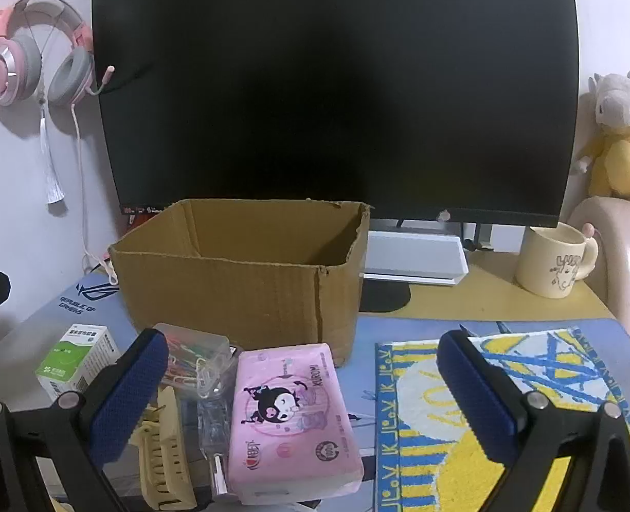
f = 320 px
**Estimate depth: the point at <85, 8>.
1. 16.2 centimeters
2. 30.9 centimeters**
2

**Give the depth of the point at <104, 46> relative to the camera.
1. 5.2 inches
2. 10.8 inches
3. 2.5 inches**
2

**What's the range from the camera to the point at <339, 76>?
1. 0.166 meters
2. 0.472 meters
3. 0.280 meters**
3

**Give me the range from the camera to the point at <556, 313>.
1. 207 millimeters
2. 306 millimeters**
2

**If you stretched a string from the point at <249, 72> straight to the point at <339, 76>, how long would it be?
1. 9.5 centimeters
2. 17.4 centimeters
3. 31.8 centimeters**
1

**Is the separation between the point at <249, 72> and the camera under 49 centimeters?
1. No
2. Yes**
2

